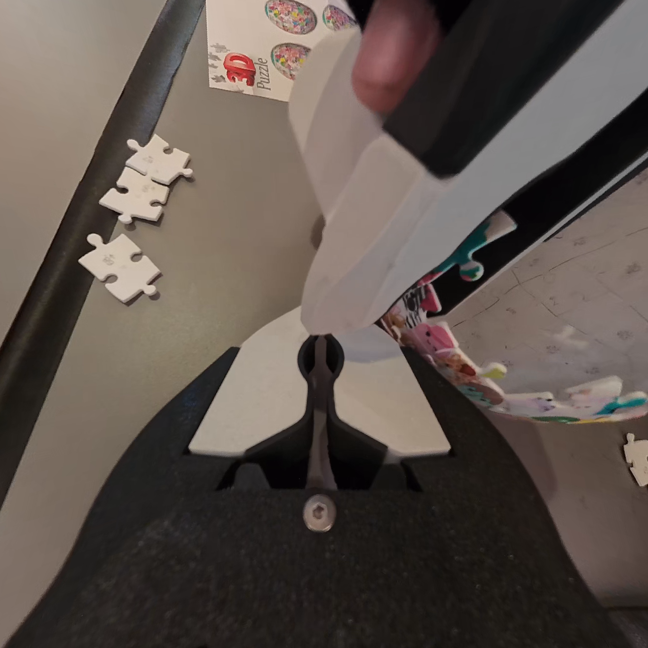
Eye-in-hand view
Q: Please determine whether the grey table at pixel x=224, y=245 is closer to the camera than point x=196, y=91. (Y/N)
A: Y
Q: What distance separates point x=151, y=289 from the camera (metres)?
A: around 0.138 m
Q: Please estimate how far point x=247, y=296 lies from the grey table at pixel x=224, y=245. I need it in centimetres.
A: around 3.5 cm
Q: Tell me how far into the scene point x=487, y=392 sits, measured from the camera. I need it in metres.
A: around 0.098 m
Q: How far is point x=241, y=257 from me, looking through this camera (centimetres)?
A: around 16.1 cm
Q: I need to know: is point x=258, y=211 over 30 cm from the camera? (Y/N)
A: N
